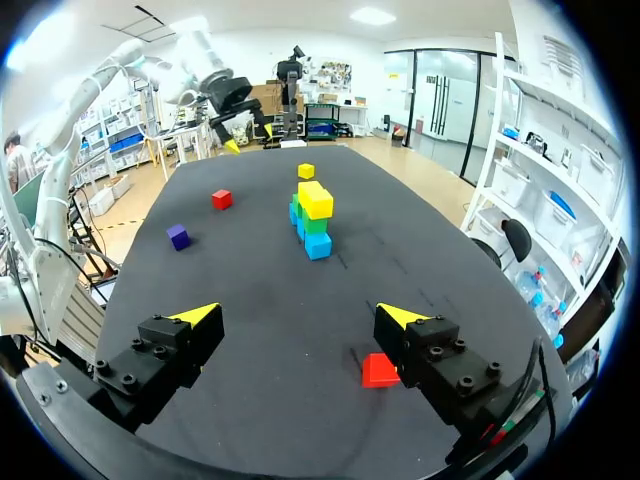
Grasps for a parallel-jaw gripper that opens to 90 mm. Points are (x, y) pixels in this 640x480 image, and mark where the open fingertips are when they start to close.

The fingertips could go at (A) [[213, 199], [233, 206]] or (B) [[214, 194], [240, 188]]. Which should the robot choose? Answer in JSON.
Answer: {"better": "A", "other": "misses"}

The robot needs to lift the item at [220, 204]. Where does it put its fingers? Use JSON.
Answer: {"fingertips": [[208, 206], [236, 199]]}

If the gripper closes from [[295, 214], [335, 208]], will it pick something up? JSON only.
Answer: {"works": true}

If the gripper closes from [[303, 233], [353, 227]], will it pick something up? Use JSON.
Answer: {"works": false, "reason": "misses"}

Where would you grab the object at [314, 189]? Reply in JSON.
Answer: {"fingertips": [[289, 213], [340, 209]]}

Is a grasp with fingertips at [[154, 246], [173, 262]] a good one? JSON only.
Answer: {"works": false, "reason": "misses"}

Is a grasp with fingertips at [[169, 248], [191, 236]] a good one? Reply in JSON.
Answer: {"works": true}

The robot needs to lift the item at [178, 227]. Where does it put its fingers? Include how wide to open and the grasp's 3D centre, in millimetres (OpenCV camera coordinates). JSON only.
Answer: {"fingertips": [[168, 248], [189, 234]], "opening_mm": 48, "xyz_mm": [-222, 13, 322]}

